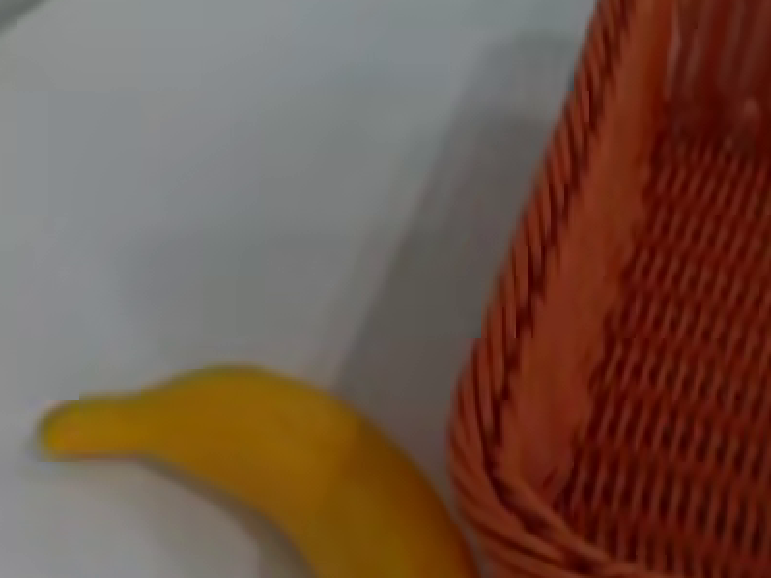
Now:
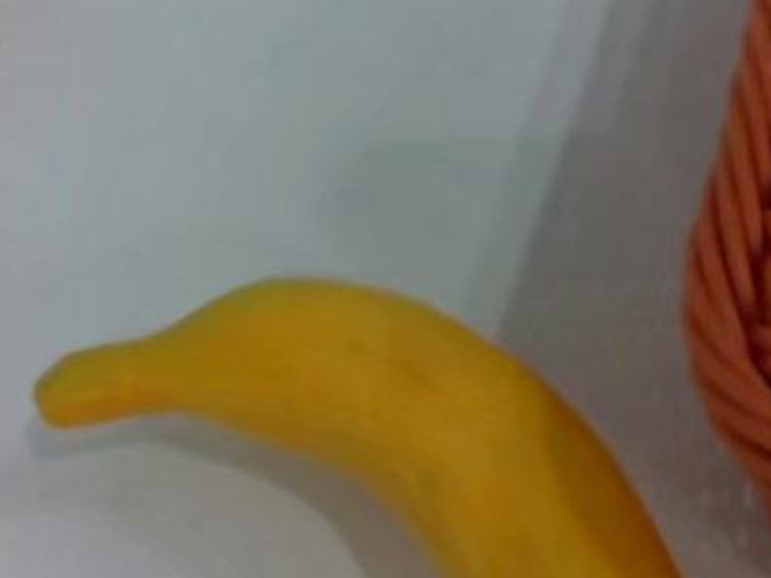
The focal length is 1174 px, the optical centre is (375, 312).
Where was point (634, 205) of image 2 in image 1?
[429, 340]
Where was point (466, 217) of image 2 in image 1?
[301, 333]
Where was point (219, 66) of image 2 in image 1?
[112, 185]
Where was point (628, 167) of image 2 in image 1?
[428, 309]
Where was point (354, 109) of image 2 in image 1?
[220, 235]
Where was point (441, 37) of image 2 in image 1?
[295, 186]
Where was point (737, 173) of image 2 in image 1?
[491, 341]
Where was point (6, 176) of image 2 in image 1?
out of view
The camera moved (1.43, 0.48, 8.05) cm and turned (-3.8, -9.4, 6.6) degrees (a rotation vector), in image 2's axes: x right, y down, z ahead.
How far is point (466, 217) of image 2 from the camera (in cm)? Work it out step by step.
Match in image 1: (301, 333)
Lens distortion: small
Without the rotation = (301, 333) rotated by (3.8, 9.4, -6.6) degrees = (492, 252)
Shift in y = 252 - 217 = 35 px
Pixels from centre = 252 - 312 = -60 px
Depth = (focal length * move down - pixels from centre * move ahead) / shift = (1174 * 0.48 - (-60) * 8.05) / 35 = (563.52 - (-483)) / 35 = 1046.52 / 35 = 29.9 cm
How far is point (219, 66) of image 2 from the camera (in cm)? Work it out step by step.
Match in image 1: (112, 185)
Lens distortion: small
Without the rotation = (112, 185) rotated by (3.8, 9.4, -6.6) degrees = (290, 129)
Shift in x = 290 - 219 = 71 px
Pixels from centre = 290 - 375 = -85 px
Depth = (focal length * move right - pixels from centre * move ahead) / shift = (1174 * 1.43 - (-85) * 8.05) / 71 = (1678.82 - (-684.25)) / 71 = 2363.07 / 71 = 33.3 cm
